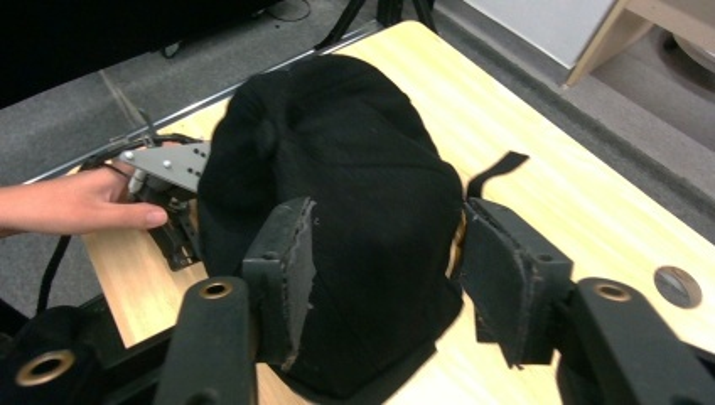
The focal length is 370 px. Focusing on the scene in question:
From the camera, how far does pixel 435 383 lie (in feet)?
1.15

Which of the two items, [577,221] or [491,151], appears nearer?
[577,221]

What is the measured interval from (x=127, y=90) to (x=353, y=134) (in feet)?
5.04

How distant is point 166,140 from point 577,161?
0.50 meters

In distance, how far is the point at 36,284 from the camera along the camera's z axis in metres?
1.02

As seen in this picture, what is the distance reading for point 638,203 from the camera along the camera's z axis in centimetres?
46.5

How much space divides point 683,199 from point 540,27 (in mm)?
788

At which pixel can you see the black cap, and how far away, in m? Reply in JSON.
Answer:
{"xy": [338, 210], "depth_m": 0.150}

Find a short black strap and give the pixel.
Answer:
(496,169)

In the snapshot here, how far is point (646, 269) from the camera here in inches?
16.44

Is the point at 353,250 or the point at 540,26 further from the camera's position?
the point at 540,26

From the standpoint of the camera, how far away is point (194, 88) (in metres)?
1.40

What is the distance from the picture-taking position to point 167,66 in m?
1.45

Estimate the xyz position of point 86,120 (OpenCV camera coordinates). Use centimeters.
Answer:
(-96.3, -29.1, 129.7)

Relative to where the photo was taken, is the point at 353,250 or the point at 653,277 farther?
the point at 653,277

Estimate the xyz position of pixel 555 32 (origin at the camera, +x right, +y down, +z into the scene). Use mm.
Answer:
(744, -633, 1361)

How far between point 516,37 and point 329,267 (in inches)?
64.94

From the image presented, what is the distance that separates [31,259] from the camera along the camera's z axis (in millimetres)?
1060

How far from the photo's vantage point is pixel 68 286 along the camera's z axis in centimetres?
105.0
